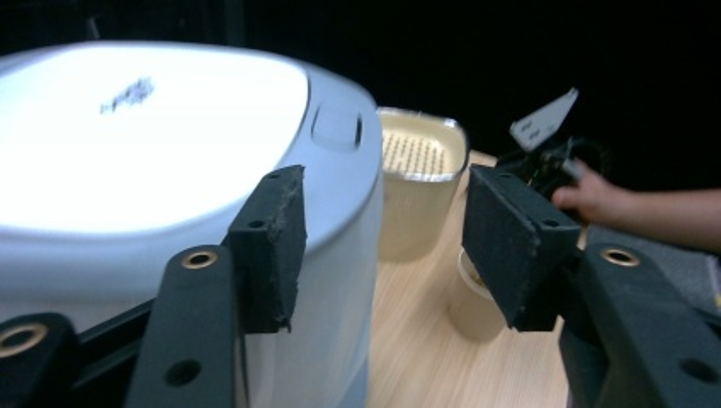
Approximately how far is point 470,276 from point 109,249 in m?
0.289

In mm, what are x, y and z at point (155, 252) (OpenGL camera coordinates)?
(-58, -14, -104)

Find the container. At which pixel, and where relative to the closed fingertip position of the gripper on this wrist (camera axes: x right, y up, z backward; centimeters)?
(420,192), offset (5.0, 1.3, -25.9)

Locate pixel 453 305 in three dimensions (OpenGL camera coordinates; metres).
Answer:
(0.093, -0.101, -0.370)

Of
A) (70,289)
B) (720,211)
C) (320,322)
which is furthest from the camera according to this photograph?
(720,211)

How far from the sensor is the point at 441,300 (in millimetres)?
405

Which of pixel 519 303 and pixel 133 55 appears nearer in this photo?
pixel 519 303

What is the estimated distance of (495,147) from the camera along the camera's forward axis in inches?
31.62

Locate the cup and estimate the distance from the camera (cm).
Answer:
[475, 298], 32.7 cm

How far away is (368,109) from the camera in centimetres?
18.8

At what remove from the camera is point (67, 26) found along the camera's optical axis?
5.533 ft

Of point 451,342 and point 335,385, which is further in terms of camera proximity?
point 451,342

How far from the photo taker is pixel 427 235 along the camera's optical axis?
424 millimetres

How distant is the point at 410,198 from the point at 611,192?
289mm

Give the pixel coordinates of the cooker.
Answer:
(170,170)

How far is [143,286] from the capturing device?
10.1cm

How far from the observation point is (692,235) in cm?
46.6

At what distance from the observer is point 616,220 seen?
0.479 m

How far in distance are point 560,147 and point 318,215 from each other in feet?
1.343

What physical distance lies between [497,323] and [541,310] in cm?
29.2
